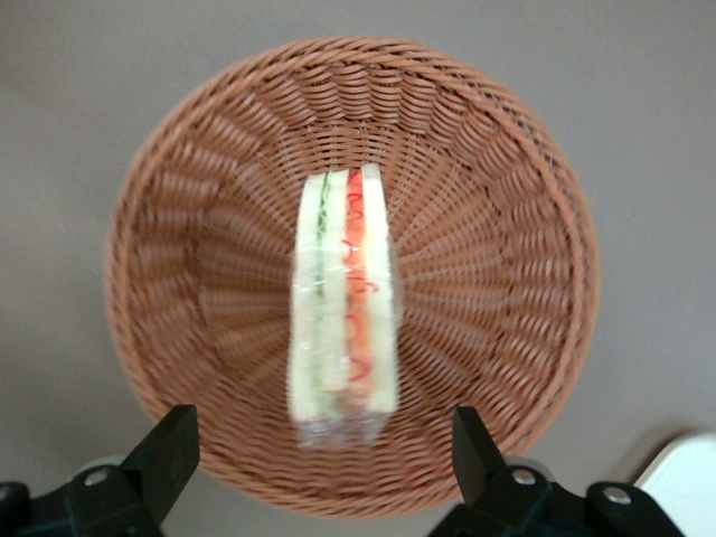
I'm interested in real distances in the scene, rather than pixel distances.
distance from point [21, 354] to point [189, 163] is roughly 20.6 cm
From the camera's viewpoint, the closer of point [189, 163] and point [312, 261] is point [312, 261].
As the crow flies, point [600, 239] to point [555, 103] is 9.9 cm.
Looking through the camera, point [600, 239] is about 30.4 cm away.
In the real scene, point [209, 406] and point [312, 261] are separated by 15.3 cm, point to point.
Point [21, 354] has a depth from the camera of 32.4 cm.
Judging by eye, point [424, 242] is 29.1 cm from the camera.
